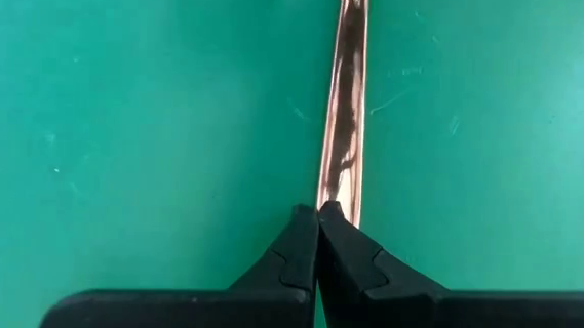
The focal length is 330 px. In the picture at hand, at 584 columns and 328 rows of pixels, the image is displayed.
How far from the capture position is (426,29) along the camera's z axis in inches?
4.77

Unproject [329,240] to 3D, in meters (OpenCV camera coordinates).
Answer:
(0.009, 0.018, 0.080)

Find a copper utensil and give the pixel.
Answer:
(345, 110)

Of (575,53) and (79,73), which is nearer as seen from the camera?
(79,73)

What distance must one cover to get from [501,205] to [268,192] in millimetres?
77

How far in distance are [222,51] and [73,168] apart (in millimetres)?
59

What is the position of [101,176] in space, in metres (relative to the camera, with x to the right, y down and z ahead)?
(-0.058, 0.004, 0.099)

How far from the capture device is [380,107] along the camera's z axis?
114 millimetres

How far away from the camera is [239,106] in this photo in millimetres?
108

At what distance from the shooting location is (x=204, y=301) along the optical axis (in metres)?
0.04

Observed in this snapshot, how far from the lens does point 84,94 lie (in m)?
0.10

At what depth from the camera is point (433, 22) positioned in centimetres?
12.2

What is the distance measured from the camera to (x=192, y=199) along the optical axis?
101mm

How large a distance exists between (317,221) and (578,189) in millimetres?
96

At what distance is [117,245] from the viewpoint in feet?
0.32

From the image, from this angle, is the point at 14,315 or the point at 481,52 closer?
the point at 14,315

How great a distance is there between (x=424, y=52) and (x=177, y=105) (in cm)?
8.8
